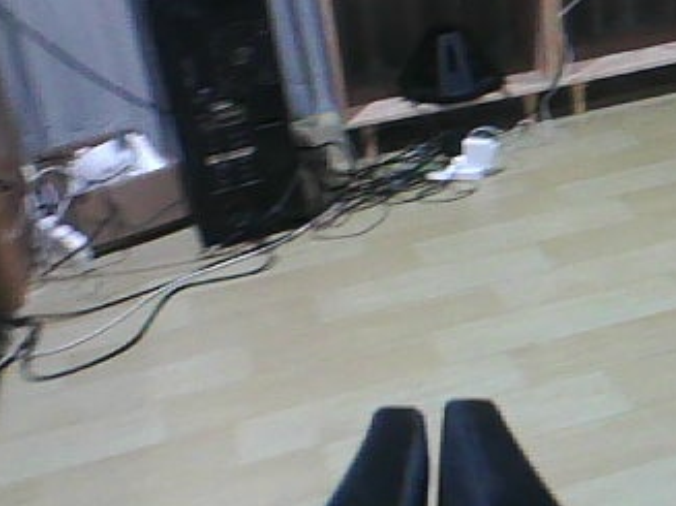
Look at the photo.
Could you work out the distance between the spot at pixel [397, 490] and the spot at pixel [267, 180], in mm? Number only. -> 2228
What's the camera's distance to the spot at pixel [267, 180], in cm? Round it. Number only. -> 231
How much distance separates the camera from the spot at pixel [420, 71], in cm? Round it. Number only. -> 267
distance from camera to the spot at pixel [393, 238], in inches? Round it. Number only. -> 89
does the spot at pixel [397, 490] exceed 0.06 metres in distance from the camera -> Yes.
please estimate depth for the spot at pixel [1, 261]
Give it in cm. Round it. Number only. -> 220
